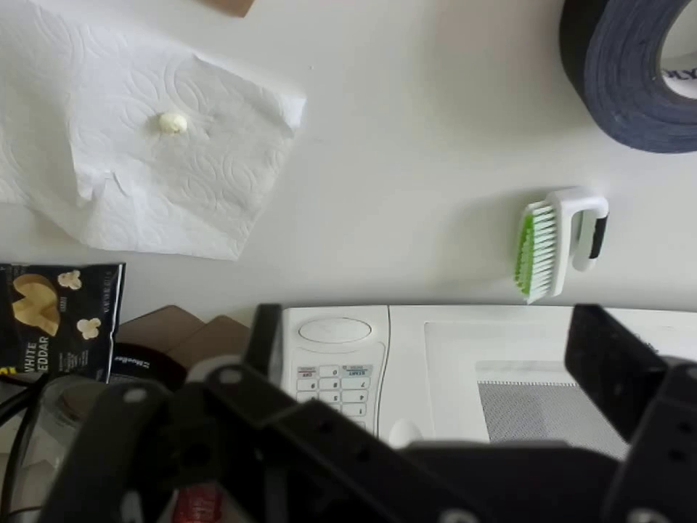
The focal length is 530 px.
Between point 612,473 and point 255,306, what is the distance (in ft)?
1.461

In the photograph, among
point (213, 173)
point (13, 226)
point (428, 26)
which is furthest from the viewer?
point (13, 226)

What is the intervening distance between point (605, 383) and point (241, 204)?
321mm

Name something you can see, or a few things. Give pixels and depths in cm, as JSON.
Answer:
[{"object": "brush", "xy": [548, 244], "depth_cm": 42.2}, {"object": "large oval button", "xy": [335, 330], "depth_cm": 47.4}]

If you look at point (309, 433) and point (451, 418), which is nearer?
point (309, 433)

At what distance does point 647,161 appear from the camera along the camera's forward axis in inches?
15.64

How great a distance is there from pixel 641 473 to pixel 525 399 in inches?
16.34

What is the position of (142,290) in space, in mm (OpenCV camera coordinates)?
(-194, 28, 493)

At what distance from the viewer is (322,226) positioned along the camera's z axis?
1.440 ft

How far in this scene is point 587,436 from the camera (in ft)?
1.526

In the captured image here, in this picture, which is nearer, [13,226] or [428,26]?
[428,26]

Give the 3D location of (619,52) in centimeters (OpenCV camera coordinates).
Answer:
(14.2, -11.0, 28.7)

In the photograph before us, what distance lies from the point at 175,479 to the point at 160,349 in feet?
1.592

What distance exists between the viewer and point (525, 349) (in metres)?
0.478

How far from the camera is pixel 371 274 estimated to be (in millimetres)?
484

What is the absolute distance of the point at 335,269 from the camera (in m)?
0.478

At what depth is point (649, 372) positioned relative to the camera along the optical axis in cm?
12.8

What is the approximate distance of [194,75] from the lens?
335 mm
